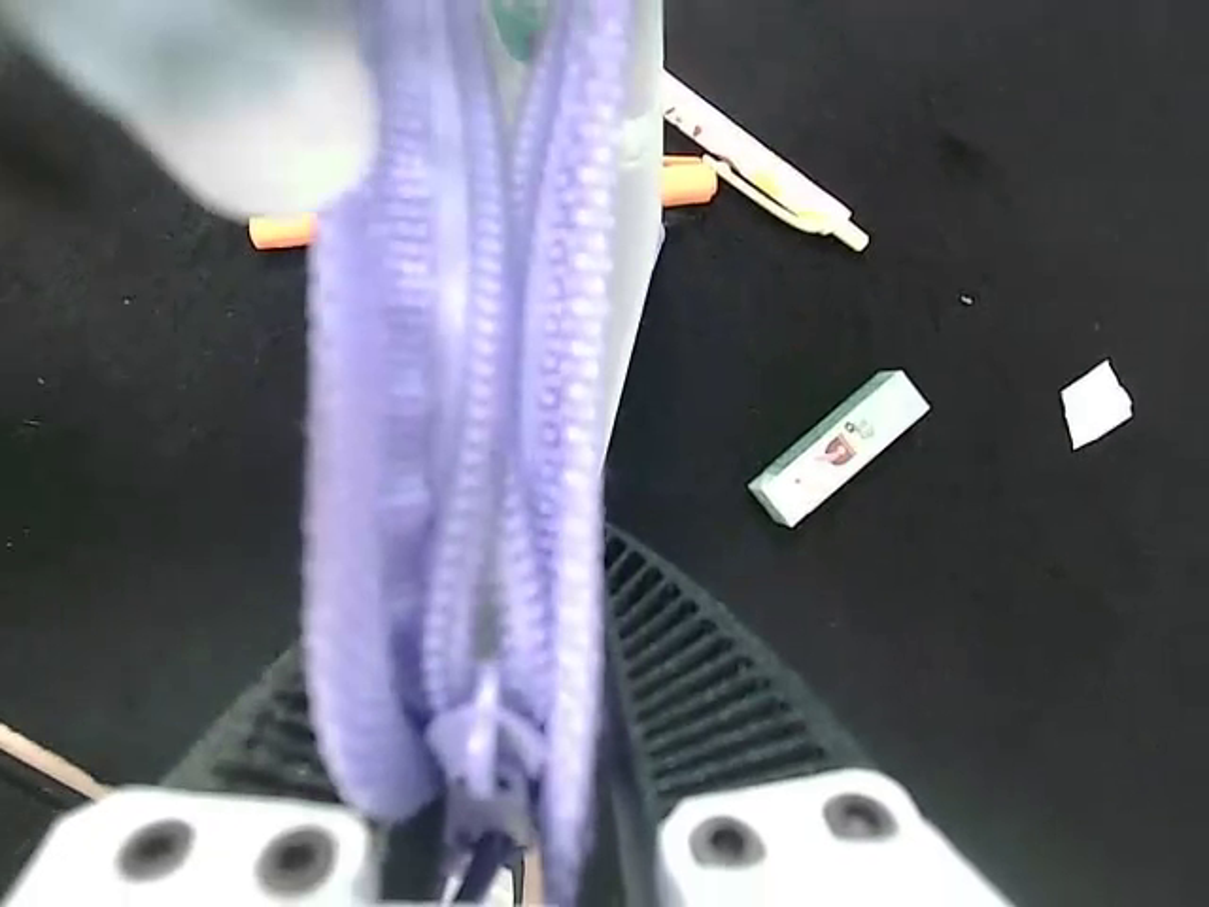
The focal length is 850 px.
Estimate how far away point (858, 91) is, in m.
0.285
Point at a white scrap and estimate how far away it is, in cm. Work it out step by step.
Location: (1096, 401)
Edge pixels: (1066, 422), (1122, 387)
Size in the image = √((1122 − 1066)² + (422 − 387)²) = 66 px
Physical size ≈ 2.4 cm
Distance = focal length × physical size ÷ size in the image = 850 × 2.4 ÷ 66 = 30.9 cm
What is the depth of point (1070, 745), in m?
0.297
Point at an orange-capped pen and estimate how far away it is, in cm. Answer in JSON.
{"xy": [679, 184], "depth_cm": 27.5}
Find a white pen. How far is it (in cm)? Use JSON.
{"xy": [760, 171], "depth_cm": 27.5}
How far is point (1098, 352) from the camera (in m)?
0.295
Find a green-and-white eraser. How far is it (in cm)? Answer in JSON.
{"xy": [841, 448], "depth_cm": 27.7}
